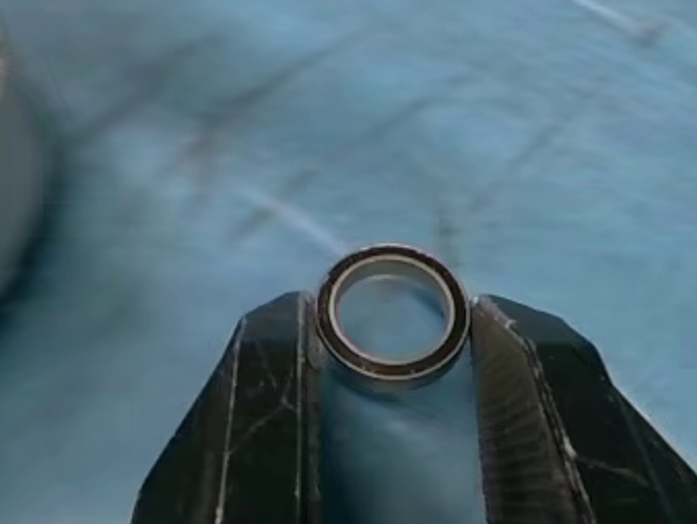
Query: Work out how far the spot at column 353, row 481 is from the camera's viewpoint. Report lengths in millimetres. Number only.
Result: 104
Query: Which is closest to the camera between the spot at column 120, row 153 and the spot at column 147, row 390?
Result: spot at column 147, row 390
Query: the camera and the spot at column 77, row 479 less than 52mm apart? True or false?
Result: false
